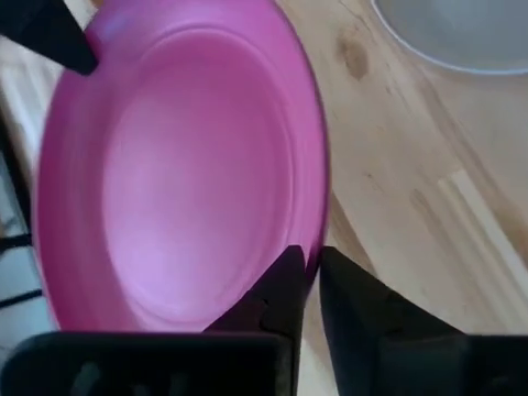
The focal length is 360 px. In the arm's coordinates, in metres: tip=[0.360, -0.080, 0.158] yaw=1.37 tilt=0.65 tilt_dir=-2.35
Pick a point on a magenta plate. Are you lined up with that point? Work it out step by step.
Magenta plate: at (183, 172)
Spot straight below the gripper: (423, 225)
Gap right in the image ≈ -0.074 m
Gap up in the image ≈ 0.031 m
Image right, in the arm's axes = (cos(yaw), sin(yaw)) = (cos(1.37), sin(1.37)) = (0.199, 0.980)
Image up, in the arm's axes = (-sin(yaw), cos(yaw)) = (-0.980, 0.199)
Move = gap right × image right + gap up × image up = -0.074 × (0.199, 0.980) + 0.031 × (-0.980, 0.199) = (-0.045, -0.066) m
Goal = tip + move = (0.360, -0.080) + (-0.045, -0.066) = (0.315, -0.146) m
Length of the move = √((-0.045)² + (-0.066)²) = 0.080 m
Lined up (within 0.02 m)? 0.080 ≥ 0.02, so no
